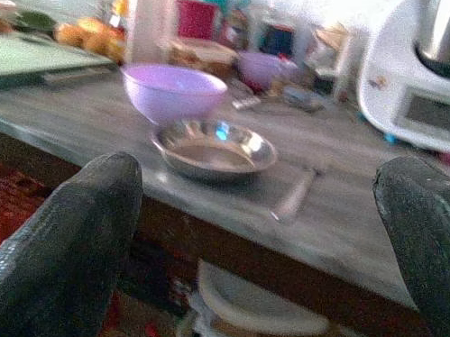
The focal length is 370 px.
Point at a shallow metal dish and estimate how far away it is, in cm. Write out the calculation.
Location: (205, 150)
Edges: (158, 148), (276, 153)
Size in pixels = √((276 - 158)² + (153 - 148)²) = 118 px
Real size ≈ 12.6 cm
Depth = focal length × real size / size in pixels = 370 × 12.6 / 118 = 39.5 cm
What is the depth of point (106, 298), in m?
0.077
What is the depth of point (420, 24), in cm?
66.1
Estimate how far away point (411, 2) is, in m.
0.681
